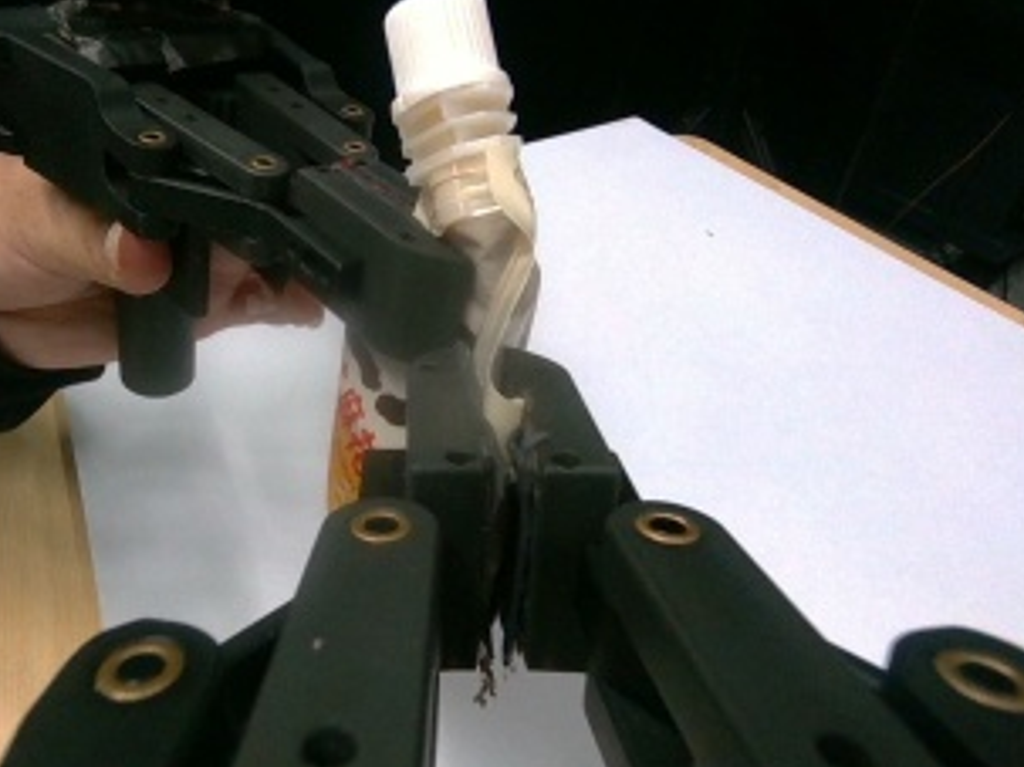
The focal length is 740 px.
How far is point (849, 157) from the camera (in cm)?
139.7
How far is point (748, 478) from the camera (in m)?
0.339
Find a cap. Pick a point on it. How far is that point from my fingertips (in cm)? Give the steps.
Where the fingertips would meet: at (465, 420), depth ≈ 11.2 cm
Cap: at (441, 32), depth ≈ 11.6 cm
Forward = object depth − fingertip depth = 11.6 − 11.2 = 0.4 cm
Right of the fingertips ≈ -0.4 cm
Down from the fingertips ≈ -6.1 cm
Total distance = √(forward² + right² + down²) = √(0.4² + (-0.4)² + (-6.1)²) = 6.1 cm
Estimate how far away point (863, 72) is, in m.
1.317
